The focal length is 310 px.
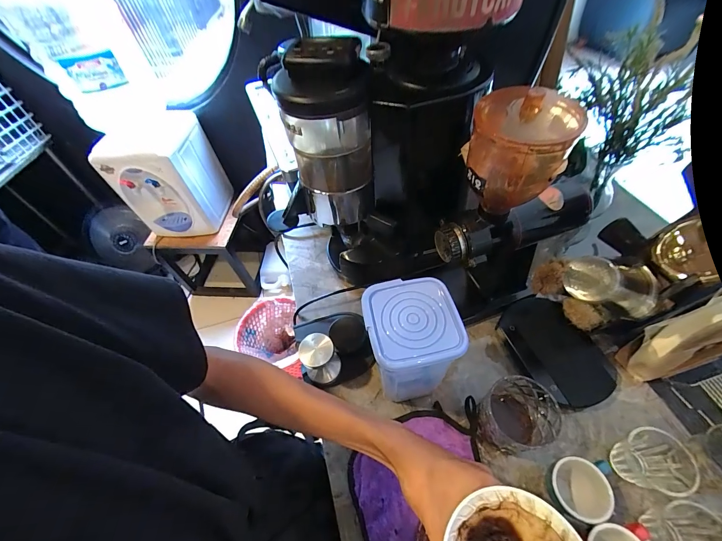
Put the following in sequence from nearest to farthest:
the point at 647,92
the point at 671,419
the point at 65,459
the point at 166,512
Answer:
the point at 65,459 < the point at 166,512 < the point at 671,419 < the point at 647,92

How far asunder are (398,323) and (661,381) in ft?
1.412

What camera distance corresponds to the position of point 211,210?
1351 mm

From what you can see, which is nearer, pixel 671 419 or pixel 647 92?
pixel 671 419

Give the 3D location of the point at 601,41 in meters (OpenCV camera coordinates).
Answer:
(0.426, -0.405, 0.542)

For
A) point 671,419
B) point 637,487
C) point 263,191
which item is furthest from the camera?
point 263,191

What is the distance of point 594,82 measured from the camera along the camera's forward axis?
550 millimetres

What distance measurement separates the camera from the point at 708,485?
0.363 meters

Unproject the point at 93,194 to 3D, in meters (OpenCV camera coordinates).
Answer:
(-1.287, -0.365, 1.477)

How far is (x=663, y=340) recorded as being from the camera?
0.452 meters

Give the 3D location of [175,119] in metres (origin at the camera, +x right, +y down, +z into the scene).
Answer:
(-0.725, -0.591, 1.201)

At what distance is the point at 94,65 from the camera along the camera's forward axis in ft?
2.803

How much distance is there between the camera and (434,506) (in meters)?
0.278

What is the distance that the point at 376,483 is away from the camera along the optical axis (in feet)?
1.370

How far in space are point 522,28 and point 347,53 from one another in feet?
1.200

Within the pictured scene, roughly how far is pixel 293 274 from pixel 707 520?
26.50 inches

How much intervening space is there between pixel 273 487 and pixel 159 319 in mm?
223

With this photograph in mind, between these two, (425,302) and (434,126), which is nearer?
(425,302)

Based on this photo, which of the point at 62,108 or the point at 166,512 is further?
the point at 62,108

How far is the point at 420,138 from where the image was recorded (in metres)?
0.427

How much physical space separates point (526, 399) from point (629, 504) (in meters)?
0.169

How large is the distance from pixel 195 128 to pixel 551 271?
1.389m

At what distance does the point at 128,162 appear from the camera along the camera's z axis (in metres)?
1.076
